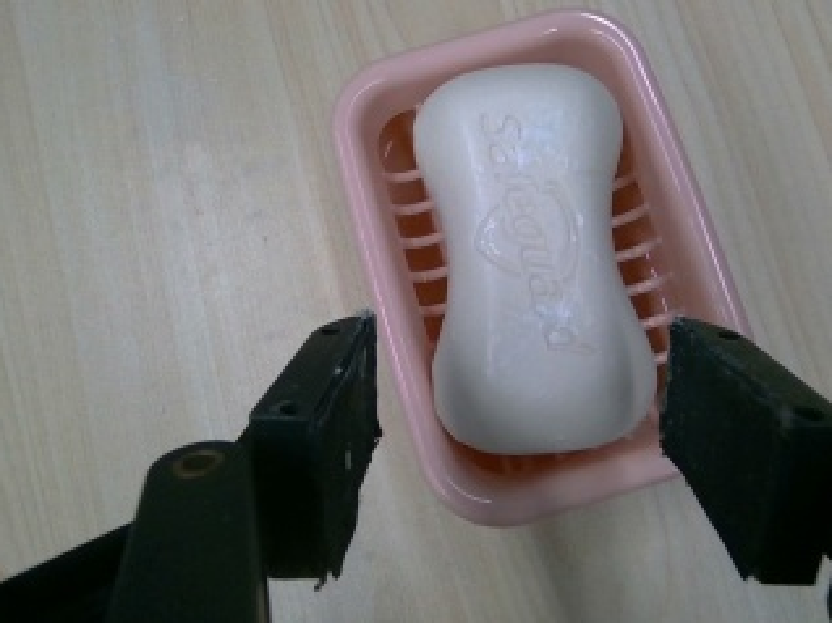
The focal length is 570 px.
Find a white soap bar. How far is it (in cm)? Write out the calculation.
Pixel: (545, 359)
Opposite edges: (518, 65), (550, 451)
Size in the image = √((550 - 518)² + (451 - 65)²) = 387 px
True size ≈ 8.8 cm
Distance from the camera = focal length × true size / size in the image = 570 × 8.8 / 387 = 13.0 cm
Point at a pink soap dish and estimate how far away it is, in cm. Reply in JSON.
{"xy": [501, 490], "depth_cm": 13.2}
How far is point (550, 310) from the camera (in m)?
0.12
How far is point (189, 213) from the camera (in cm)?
17.7
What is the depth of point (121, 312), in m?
0.17
